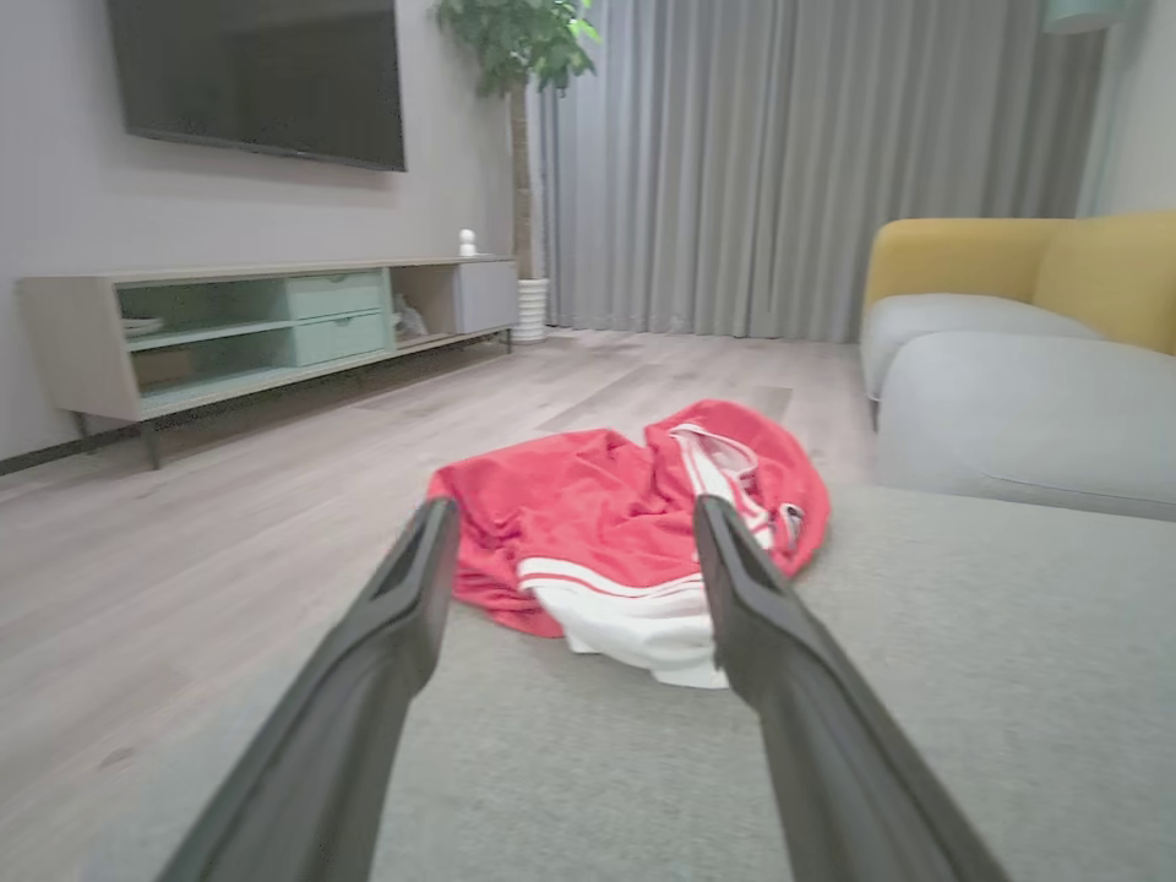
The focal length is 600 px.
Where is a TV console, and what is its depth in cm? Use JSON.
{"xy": [270, 326], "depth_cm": 188.2}
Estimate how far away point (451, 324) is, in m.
2.73
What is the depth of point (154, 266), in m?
1.82
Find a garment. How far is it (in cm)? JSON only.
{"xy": [580, 573], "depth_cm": 29.9}
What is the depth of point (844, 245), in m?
3.35
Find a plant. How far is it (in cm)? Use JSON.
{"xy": [520, 34], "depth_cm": 281.4}
